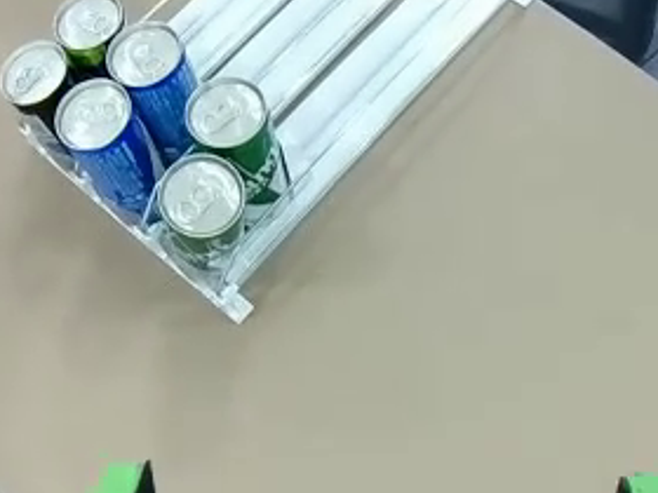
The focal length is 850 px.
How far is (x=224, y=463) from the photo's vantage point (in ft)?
1.91

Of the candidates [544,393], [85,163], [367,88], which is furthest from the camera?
[367,88]

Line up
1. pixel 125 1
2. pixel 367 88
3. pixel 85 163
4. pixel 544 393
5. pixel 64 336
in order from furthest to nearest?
pixel 125 1 → pixel 367 88 → pixel 64 336 → pixel 544 393 → pixel 85 163

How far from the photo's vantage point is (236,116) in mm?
515

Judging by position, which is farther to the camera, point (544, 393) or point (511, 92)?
point (511, 92)

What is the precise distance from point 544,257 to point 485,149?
9.8 centimetres

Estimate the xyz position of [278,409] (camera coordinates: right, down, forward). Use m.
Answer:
(-0.036, 0.116, 0.591)

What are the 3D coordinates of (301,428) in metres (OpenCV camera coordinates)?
(-0.020, 0.128, 0.586)

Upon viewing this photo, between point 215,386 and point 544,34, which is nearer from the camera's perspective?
point 215,386

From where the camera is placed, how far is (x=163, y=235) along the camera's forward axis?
62.8 cm

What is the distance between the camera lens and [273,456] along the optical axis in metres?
0.58

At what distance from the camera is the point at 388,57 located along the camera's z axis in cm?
67.7

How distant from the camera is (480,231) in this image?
62.4 centimetres

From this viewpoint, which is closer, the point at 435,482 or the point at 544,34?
the point at 435,482

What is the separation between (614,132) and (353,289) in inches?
9.60

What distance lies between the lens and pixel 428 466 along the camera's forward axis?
569 mm

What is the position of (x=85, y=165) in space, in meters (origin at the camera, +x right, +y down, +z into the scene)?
(-0.163, -0.054, 0.548)

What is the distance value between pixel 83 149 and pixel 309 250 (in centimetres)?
19.2

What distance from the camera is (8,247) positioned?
2.149 ft

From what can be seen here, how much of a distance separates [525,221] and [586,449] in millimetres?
176

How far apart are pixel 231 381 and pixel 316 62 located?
26.8 cm

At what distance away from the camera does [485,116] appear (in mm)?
656

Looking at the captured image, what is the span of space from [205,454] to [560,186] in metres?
0.33
